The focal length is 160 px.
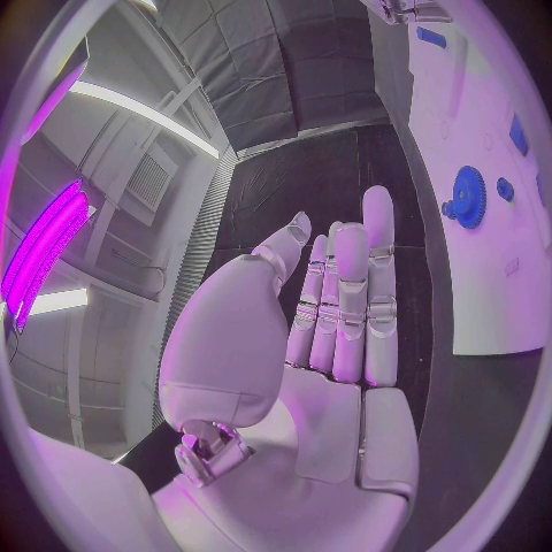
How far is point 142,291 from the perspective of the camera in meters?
1.442

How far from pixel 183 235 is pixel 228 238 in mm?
749

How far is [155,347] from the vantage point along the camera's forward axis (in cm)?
124.1

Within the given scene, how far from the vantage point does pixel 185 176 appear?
6.166 ft

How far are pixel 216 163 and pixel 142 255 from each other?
1.361 meters

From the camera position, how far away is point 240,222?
1152mm

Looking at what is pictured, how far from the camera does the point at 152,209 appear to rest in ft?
5.069

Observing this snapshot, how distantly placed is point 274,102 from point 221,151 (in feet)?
4.103

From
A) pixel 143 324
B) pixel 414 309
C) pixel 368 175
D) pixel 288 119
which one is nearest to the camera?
pixel 414 309

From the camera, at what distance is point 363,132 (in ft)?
2.868

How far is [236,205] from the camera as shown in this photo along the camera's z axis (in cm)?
125.3

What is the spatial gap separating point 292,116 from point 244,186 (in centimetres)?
63.9

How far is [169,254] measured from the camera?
1.506 m

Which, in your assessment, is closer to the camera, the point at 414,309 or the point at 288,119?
the point at 414,309

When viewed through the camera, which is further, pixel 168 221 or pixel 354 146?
pixel 168 221

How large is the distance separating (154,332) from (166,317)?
10.38 inches

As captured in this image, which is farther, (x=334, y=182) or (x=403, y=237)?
(x=334, y=182)

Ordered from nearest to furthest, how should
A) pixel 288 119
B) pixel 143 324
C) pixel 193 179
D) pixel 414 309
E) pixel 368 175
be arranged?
pixel 414 309 → pixel 368 175 → pixel 288 119 → pixel 143 324 → pixel 193 179

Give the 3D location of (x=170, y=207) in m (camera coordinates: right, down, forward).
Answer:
(-1.439, -0.742, 1.708)

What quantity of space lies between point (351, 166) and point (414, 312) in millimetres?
784

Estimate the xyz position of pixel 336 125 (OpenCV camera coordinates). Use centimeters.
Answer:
(47.4, -100.2, 101.3)

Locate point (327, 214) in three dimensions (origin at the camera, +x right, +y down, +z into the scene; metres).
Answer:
(0.276, -0.289, 0.846)

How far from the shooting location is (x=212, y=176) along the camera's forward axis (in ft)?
5.571
